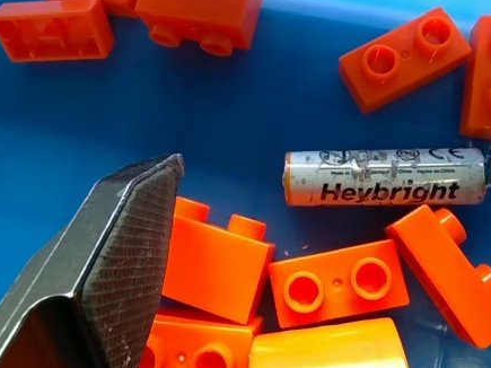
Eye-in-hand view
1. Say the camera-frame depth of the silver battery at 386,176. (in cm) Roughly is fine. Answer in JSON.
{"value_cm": 12}
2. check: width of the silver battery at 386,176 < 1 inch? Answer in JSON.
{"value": true}
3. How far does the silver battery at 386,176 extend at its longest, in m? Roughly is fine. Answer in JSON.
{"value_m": 0.05}
